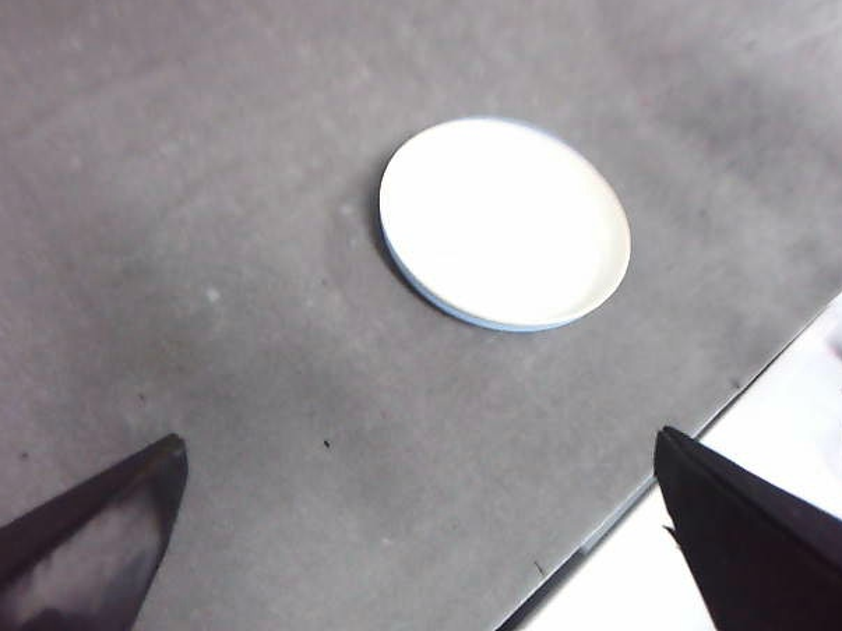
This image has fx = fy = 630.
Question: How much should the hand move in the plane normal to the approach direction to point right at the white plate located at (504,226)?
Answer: 65 mm to the right / 57 mm down

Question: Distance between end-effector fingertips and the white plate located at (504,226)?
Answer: approximately 411 mm

